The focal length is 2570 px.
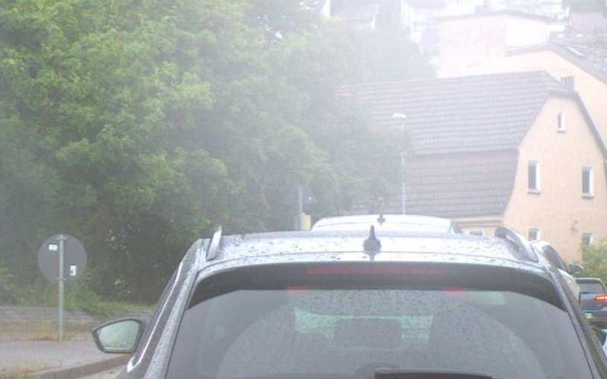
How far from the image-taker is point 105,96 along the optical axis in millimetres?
48392

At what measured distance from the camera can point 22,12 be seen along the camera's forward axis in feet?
141

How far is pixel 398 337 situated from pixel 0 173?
37361mm

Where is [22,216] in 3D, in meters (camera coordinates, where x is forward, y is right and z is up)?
(44.46, -4.86, -0.47)

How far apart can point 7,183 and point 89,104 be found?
3.60 meters

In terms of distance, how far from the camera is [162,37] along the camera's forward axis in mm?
53806

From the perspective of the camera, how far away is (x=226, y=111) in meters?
56.2

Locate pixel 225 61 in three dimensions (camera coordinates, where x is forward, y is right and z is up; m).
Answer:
(54.94, -1.65, 2.71)

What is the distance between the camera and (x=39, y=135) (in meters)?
45.6

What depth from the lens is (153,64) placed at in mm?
47904

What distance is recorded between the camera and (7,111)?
45.3m

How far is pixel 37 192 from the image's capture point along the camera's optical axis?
45.2 metres

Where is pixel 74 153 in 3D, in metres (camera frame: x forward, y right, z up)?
(46.87, -4.18, 0.66)

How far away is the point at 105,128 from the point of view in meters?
47.5
